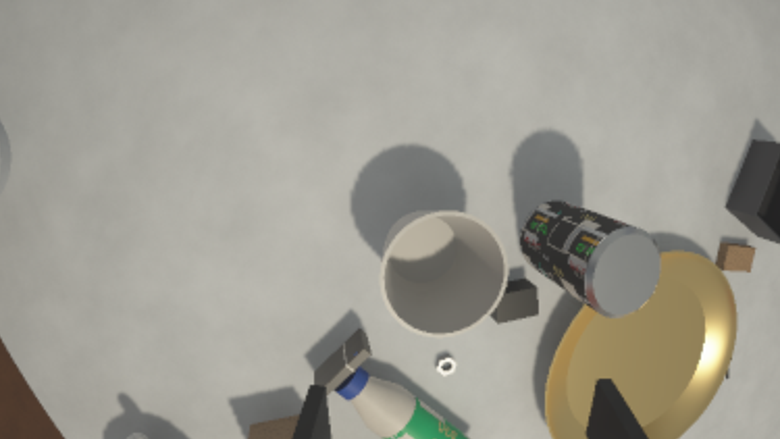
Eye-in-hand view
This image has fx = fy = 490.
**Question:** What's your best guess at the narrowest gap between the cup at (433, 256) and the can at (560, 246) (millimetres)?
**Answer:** 40mm.

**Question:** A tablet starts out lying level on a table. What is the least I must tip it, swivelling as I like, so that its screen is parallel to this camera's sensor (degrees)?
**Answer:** 14 degrees.

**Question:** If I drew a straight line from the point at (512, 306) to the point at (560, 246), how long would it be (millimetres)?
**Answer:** 83mm.

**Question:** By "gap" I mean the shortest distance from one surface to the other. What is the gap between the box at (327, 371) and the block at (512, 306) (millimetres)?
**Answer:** 109mm.

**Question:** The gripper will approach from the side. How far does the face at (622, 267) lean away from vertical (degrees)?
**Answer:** 90 degrees.

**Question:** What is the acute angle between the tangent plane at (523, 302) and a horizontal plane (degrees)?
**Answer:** 1 degree.

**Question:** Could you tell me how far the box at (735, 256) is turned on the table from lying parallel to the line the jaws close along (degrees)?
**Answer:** 7 degrees.

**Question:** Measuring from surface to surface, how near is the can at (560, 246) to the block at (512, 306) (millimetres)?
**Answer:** 11mm.

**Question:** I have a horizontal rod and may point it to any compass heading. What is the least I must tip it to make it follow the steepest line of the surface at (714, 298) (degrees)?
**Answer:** 31 degrees.

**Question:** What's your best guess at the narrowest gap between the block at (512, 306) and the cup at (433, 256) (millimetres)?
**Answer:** 31mm.

